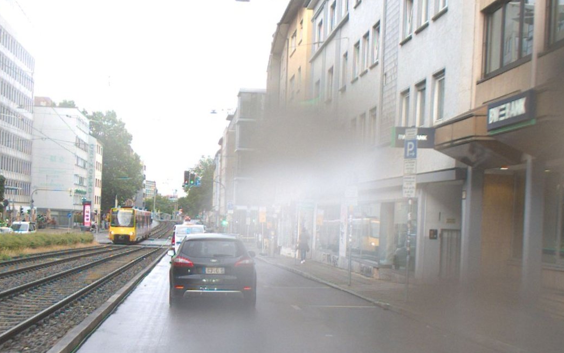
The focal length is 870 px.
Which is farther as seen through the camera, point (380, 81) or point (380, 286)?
point (380, 81)

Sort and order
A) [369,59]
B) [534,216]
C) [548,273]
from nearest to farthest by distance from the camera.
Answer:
[534,216] < [548,273] < [369,59]

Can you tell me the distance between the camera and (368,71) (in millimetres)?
32074

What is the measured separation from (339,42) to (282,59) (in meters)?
32.6

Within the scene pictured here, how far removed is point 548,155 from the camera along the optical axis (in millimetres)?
17091

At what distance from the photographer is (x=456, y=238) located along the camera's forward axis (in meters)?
24.6

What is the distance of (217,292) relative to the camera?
1670 centimetres

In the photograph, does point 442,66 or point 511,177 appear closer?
point 511,177

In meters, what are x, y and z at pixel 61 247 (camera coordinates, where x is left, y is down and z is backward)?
(13.97, 4.26, -54.35)

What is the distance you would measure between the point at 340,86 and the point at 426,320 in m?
24.9

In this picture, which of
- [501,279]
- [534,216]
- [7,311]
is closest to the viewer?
[7,311]

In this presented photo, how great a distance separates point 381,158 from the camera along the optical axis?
29.4 metres

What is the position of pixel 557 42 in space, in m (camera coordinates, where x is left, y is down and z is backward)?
(-5.12, -2.36, -16.84)

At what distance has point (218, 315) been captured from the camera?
16.2 m

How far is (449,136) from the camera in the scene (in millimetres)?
19315

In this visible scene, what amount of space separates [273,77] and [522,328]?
60180mm

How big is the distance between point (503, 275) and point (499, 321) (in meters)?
6.36

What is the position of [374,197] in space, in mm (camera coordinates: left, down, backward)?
(-3215, 719, -30822)

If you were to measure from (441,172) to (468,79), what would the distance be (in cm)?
239

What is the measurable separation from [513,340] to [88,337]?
19.4 feet

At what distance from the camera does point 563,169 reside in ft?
60.2

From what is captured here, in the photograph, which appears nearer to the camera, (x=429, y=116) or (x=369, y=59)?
(x=429, y=116)

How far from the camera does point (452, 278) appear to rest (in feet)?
80.2
